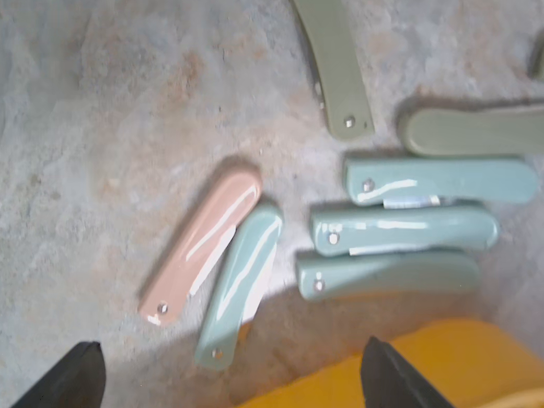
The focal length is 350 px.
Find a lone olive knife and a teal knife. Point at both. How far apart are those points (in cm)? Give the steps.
Lone olive knife: pixel (322, 27), depth ≈ 16.6 cm
Teal knife: pixel (237, 282), depth ≈ 18.6 cm
Difference in the image plane ≈ 12.6 cm
Depth difference = 18.6 − 16.6 = 2.0 cm
Total distance = √(difference in the image plane² + depth difference²) = √(12.6² + 2.0²) = 12.8 cm
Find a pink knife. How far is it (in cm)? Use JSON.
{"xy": [202, 244], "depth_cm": 18.0}
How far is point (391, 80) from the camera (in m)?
0.17
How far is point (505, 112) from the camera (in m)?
0.17
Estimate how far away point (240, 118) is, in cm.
17.7
